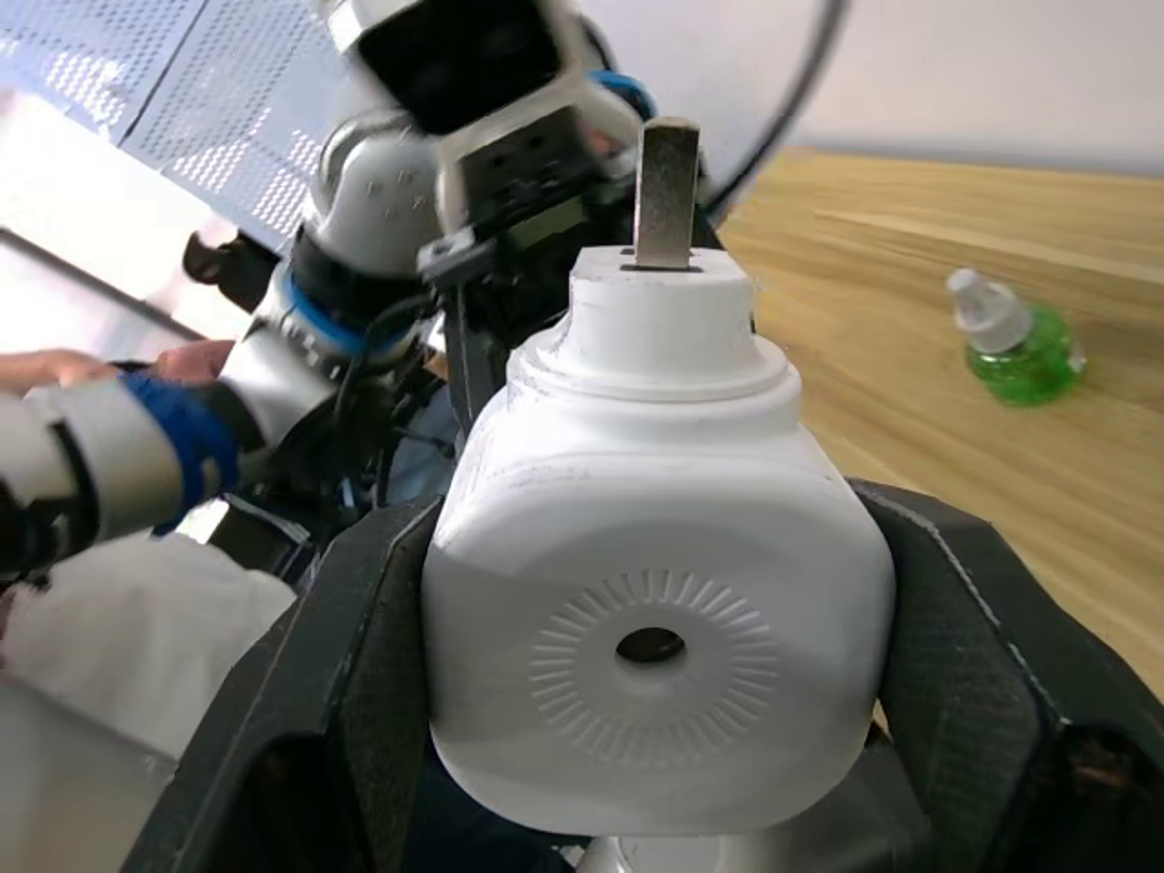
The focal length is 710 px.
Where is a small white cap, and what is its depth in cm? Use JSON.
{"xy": [992, 317], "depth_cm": 32.5}
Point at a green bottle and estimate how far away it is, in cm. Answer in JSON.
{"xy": [1024, 353], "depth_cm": 33.4}
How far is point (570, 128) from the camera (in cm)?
17.6
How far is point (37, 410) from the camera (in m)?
0.275
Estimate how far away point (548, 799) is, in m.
0.091
